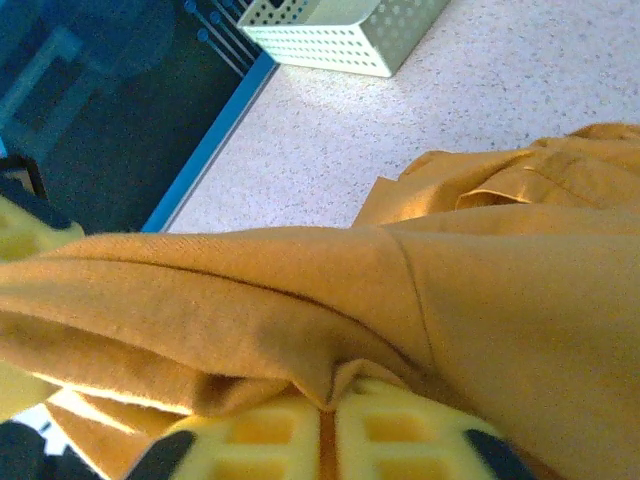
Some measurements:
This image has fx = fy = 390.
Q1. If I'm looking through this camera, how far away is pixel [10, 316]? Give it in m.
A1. I'd say 0.062 m.

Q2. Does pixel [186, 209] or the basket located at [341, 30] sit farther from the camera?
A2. Looks like pixel [186, 209].

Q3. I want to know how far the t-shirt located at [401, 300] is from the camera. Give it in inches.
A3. Somewhere near 3.5 in.

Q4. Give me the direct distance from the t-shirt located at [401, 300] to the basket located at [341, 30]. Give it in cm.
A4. Best guess: 40.3 cm.

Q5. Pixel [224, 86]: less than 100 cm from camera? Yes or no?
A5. yes

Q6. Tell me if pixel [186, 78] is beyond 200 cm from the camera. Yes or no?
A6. no

